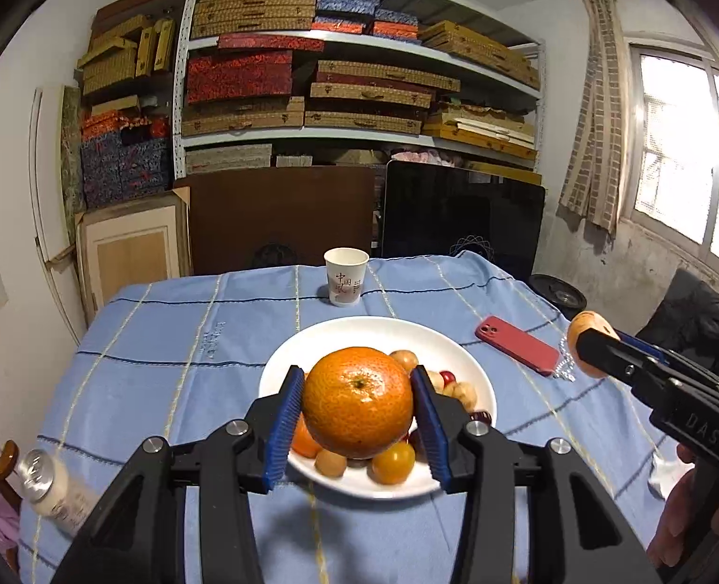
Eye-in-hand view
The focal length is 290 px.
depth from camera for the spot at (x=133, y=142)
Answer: 0.943 metres
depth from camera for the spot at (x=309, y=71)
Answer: 1.065 metres
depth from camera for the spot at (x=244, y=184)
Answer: 1.103 metres
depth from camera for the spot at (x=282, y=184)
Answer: 1.149 metres
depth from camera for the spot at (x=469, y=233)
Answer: 1.362 metres
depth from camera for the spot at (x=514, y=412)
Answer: 0.302 metres
